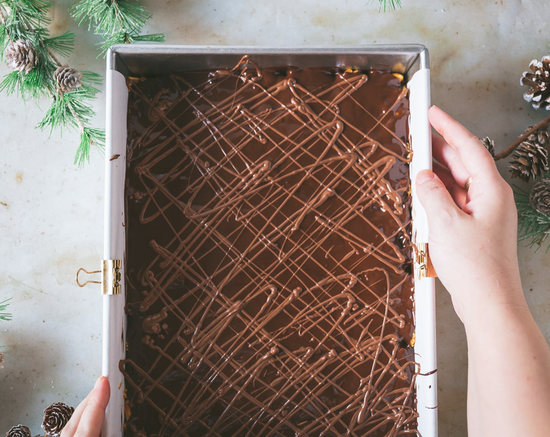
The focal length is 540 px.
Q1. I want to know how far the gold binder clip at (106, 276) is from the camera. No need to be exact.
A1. 0.40 meters.

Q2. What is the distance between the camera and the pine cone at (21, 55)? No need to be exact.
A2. 0.45 meters.

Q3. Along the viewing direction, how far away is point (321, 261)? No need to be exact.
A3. 0.44 meters.

